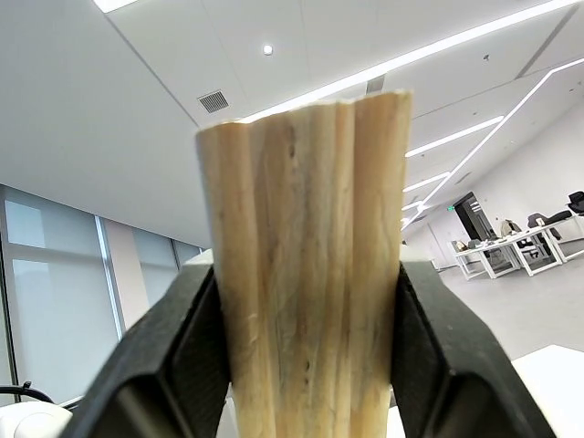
Compute the depth of pixel (359, 254) in camera coordinates. Reply in plain English. Answer: By my estimate, pixel (359, 254) is 6.8 cm from the camera.
I need to know: is pixel (239, 299) nearer the camera than pixel (567, 350) is? Answer: Yes.
Range to pixel (337, 317)? Reply in plain English. Answer: The distance from the camera to pixel (337, 317) is 7.0 cm.
How far apart are pixel (359, 254) and pixel (337, 317) in real space, point to point? Reply in plain English. Answer: The distance separating pixel (359, 254) and pixel (337, 317) is roughly 1.7 cm.
